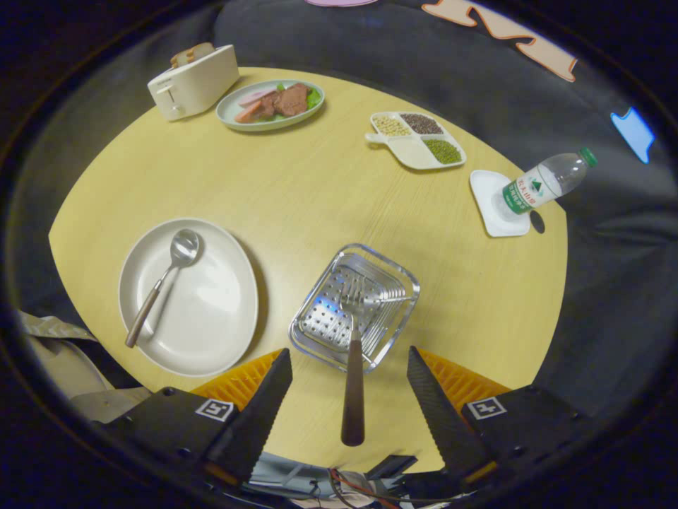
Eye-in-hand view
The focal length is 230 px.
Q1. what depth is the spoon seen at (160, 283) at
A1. 239 millimeters

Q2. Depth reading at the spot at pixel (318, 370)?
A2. 247 millimeters

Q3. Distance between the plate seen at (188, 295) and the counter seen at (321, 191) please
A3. 241 millimeters

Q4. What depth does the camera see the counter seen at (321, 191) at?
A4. 314 millimeters

